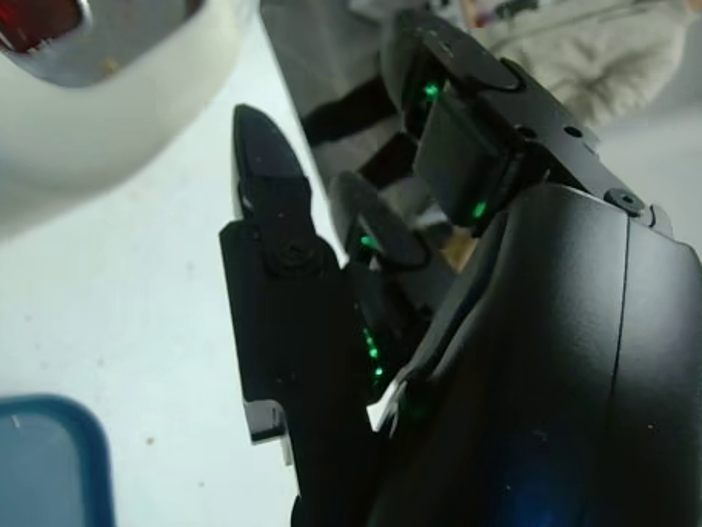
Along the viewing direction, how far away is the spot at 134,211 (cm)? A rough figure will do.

roughly 30 cm

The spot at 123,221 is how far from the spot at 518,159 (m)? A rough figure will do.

roughly 0.27 m

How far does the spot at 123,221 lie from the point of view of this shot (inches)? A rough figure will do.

roughly 12 in

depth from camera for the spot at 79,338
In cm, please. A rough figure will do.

roughly 25 cm

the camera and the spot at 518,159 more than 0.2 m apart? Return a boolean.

false

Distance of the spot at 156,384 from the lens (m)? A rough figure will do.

roughly 0.29 m

